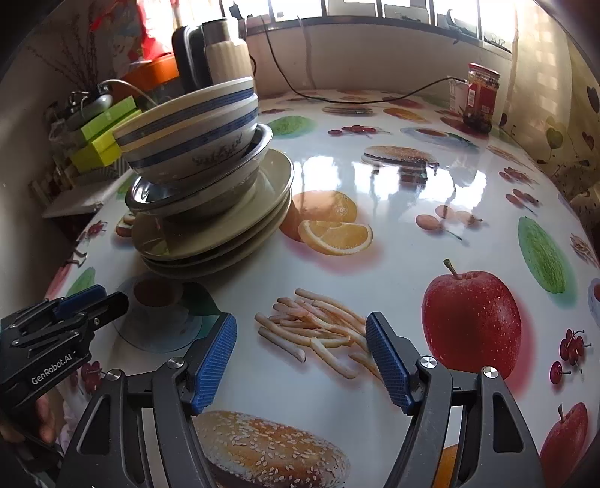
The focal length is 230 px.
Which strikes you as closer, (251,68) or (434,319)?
(434,319)

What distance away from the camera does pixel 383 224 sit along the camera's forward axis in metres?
0.168

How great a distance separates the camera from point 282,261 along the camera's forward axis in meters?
0.159

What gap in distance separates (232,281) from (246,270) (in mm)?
13

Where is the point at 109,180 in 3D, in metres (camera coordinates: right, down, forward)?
(-0.412, -0.162, 0.355)

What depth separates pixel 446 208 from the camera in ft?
0.561

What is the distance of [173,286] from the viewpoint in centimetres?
15.8

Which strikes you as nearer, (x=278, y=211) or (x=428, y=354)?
(x=428, y=354)

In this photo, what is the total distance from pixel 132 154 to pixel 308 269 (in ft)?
0.453

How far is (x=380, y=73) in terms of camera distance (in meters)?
0.432

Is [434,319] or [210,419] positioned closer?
[210,419]

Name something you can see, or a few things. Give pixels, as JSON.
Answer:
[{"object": "red label", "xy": [481, 98]}]

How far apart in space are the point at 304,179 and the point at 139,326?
0.641 feet

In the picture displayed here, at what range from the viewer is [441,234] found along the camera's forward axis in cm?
15.5

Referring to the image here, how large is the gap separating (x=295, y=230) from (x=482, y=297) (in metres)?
0.147

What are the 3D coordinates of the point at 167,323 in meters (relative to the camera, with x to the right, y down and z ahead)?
(-0.094, 0.048, 0.139)

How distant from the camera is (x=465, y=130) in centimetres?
28.6

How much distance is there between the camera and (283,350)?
4.73 inches
